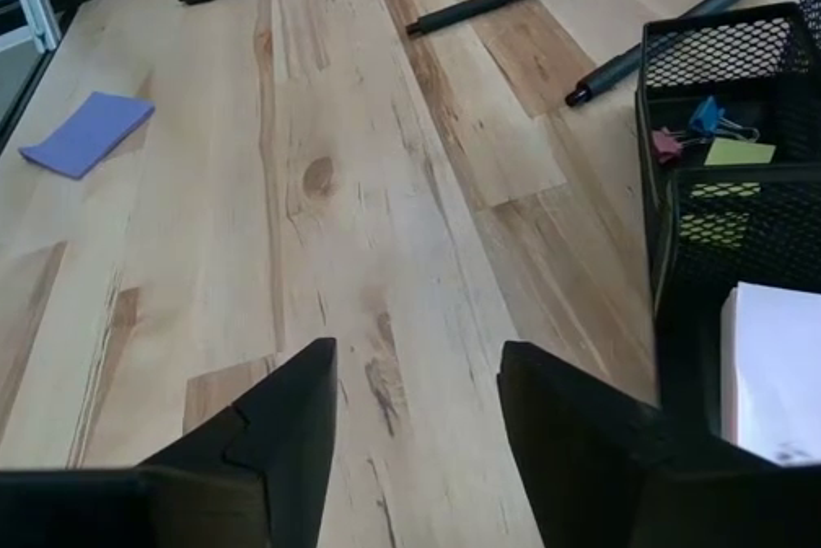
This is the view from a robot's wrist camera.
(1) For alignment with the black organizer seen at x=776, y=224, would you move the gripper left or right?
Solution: Right
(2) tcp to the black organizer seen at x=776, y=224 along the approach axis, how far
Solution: 4 cm
